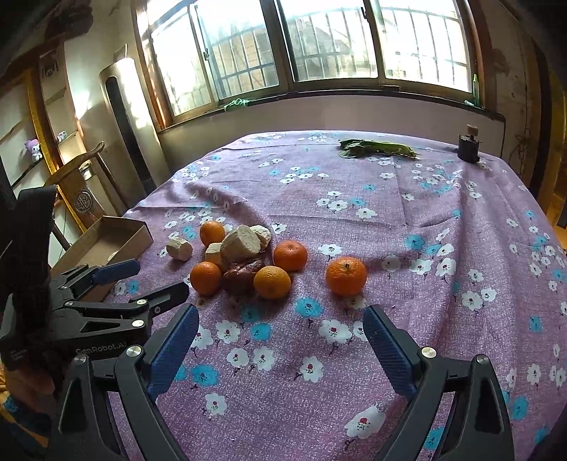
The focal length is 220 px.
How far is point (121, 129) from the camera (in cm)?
132.2
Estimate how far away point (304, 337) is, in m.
0.164
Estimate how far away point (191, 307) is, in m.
0.106
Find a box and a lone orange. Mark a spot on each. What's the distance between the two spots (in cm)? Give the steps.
Box: at (106, 241), depth ≈ 35.7 cm
Lone orange: at (346, 276), depth ≈ 17.6 cm
Gap across the image ≈ 43.1 cm
Depth gap = 35.7 − 17.6 = 18.1 cm
Straight-line distance = √(gap across the image² + depth gap²) = √(43.1² + 18.1²) = 46.7 cm
